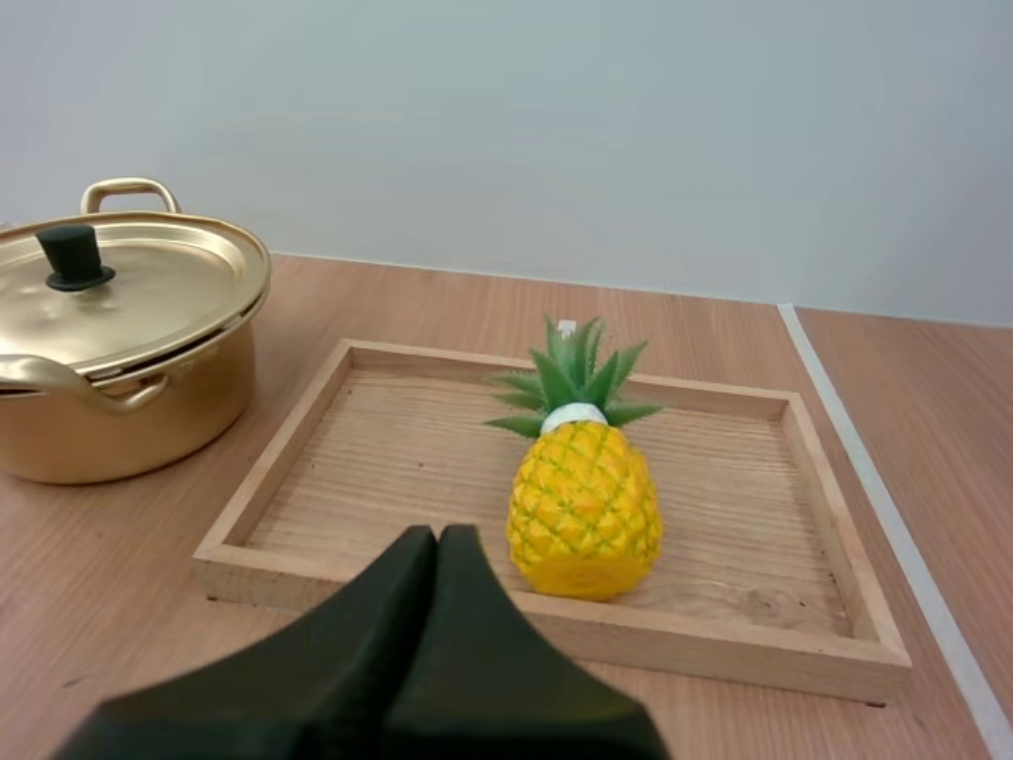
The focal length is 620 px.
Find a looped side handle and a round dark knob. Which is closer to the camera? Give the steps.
Looped side handle: at (124, 186), depth ~ 36.1 cm
Round dark knob: at (72, 246), depth ~ 27.4 cm
Comparison: 27.4 < 36.1
Answer: round dark knob
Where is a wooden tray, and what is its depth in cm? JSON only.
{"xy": [762, 592], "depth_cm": 24.6}
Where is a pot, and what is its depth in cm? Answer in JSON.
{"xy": [128, 307], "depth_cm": 27.5}
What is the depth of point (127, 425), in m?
0.263
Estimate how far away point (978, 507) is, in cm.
30.3
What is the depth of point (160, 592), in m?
0.243
